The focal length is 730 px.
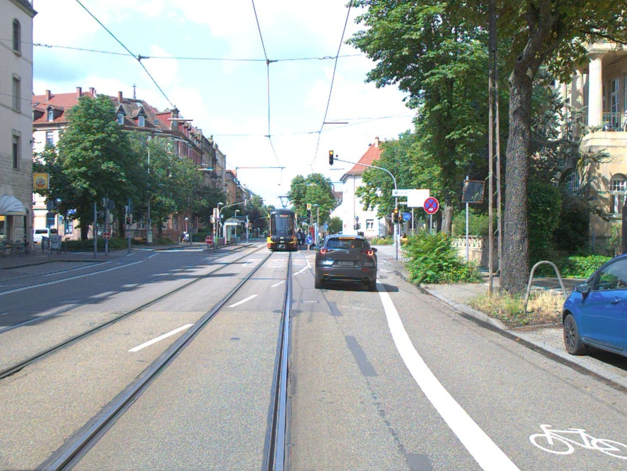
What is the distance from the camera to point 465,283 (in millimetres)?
23965

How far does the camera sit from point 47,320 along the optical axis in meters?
13.1

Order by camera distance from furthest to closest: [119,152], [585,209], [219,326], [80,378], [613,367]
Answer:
[119,152] > [585,209] > [219,326] > [613,367] > [80,378]

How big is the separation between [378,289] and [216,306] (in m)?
7.60

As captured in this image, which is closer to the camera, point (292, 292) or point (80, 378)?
point (80, 378)

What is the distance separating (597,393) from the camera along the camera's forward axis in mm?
7727

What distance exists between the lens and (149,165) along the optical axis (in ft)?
251

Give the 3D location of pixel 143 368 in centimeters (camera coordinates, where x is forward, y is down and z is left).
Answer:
(847, 147, 196)

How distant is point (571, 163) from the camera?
33.6 metres

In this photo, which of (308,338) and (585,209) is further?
(585,209)

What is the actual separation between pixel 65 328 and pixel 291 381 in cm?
572

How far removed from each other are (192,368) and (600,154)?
2567cm

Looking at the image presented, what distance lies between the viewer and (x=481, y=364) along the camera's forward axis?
924 cm

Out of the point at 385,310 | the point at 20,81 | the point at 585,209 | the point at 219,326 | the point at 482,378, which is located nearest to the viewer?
the point at 482,378

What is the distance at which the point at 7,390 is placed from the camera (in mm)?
7254

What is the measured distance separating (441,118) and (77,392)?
19.8m

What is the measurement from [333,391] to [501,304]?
856cm

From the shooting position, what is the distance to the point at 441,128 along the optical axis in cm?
2463

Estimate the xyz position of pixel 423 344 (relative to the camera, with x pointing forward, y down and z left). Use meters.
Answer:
(10.84, 1.53, -1.62)

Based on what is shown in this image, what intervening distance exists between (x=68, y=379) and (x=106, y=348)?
7.03ft

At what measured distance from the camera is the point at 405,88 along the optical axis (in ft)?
89.9

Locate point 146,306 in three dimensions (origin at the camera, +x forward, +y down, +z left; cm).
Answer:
(1600, 147, 365)

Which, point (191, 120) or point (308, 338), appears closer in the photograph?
point (308, 338)
